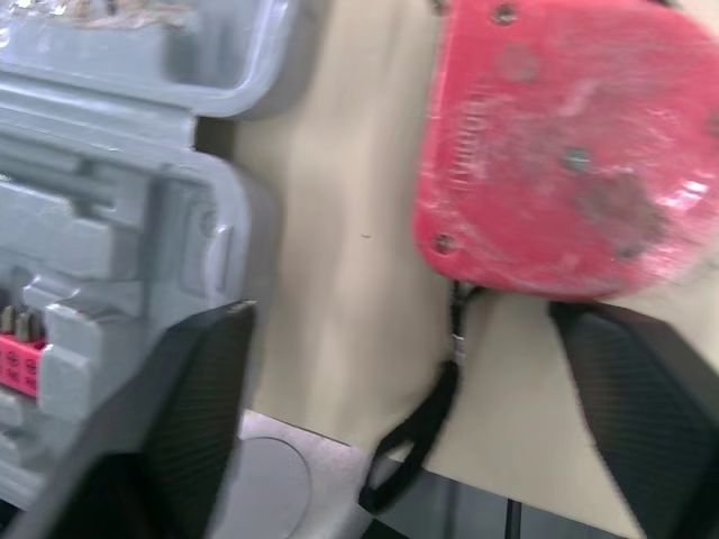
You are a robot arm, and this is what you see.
### Quick one: depth of the spot at x=79, y=373?
12.5 centimetres

### Quick one: depth of the red tape measure near x=563, y=146?
8.3 centimetres

### Quick one: depth of the spot at x=565, y=32?
8.1 centimetres

### Quick one: depth of the spot at x=238, y=286?
10.2 centimetres

